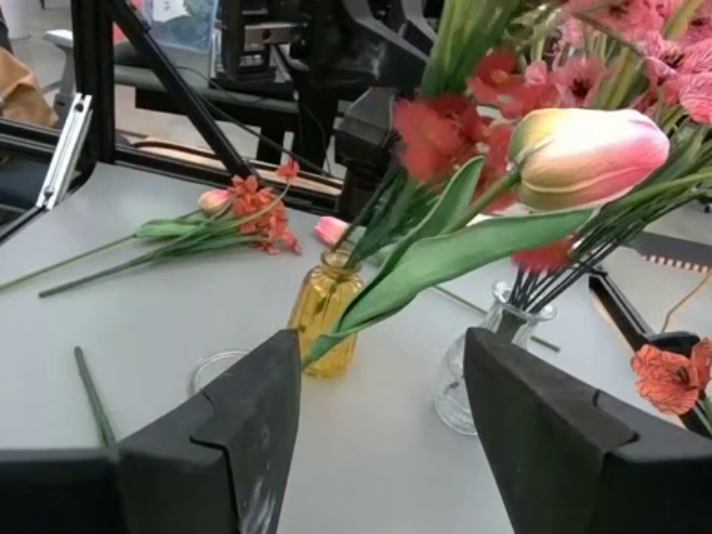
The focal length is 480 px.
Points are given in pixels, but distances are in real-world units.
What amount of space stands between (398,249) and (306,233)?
17.94 inches

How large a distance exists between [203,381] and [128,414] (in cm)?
6.3

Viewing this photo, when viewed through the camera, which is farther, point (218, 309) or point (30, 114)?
point (30, 114)

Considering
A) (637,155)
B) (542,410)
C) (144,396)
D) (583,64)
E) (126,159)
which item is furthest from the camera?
(126,159)

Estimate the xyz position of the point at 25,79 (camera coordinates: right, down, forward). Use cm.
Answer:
(-88.9, -50.5, 124.5)

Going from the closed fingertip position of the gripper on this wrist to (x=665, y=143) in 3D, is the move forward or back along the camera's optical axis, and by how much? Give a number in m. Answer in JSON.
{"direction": "forward", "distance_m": 0.031}

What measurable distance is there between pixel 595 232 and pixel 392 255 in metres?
0.173

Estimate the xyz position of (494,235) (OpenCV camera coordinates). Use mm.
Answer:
(47, -11, 163)

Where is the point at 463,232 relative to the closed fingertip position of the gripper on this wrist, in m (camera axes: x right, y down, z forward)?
(0.031, -0.031, 0.061)

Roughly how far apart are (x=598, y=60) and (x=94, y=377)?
39.6 centimetres

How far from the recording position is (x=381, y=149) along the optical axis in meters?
0.596

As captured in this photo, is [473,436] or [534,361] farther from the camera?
[473,436]

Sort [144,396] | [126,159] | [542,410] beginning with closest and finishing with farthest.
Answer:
[542,410] → [144,396] → [126,159]

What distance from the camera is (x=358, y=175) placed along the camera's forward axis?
650 millimetres

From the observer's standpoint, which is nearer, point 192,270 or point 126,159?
point 192,270

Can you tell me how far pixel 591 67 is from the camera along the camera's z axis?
0.227m

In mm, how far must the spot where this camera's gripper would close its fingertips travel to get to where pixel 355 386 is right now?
336

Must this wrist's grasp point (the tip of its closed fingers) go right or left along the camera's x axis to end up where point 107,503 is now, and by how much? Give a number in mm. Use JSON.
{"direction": "left", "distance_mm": 25}

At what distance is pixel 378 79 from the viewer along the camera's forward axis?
31.7cm

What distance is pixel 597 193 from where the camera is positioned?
144 millimetres

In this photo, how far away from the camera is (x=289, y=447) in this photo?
90 millimetres

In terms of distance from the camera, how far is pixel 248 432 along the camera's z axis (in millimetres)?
65

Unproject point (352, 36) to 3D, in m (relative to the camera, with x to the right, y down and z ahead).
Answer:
(-0.003, -0.148, 0.306)

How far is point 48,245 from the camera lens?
1.598 ft

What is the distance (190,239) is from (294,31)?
1.029 feet

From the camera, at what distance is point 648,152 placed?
0.138m

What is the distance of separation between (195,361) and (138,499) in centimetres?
39.8
